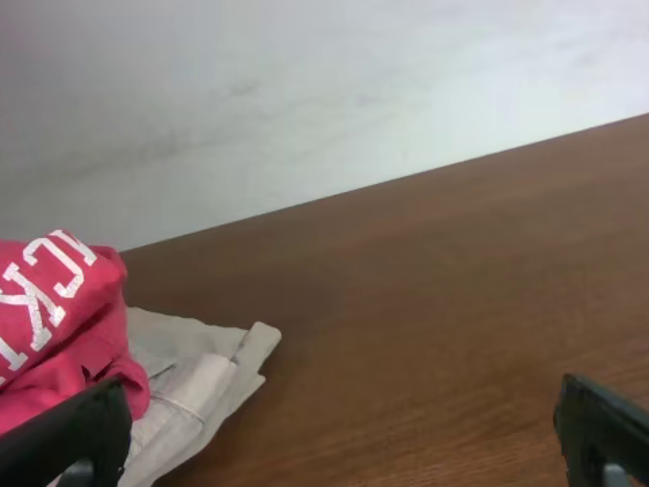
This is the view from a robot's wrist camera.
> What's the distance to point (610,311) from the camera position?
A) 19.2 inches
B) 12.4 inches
B)
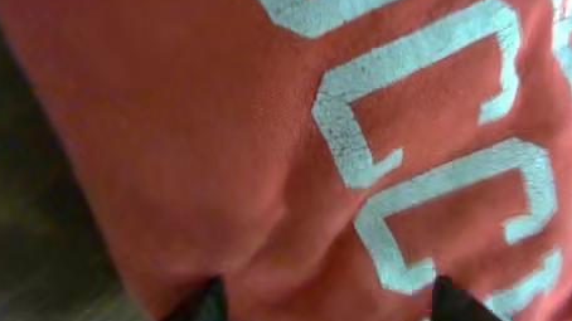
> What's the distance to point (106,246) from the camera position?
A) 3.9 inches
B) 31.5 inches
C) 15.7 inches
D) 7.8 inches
A)
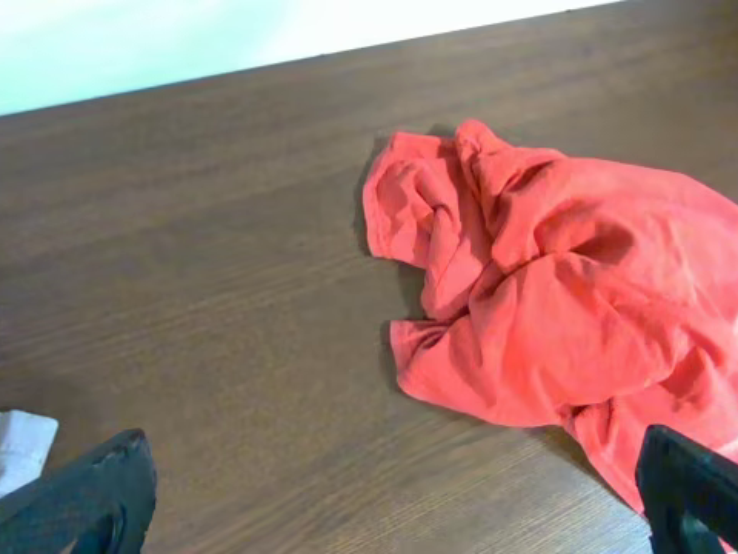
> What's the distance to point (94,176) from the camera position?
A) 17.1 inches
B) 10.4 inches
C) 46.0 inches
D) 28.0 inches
A)
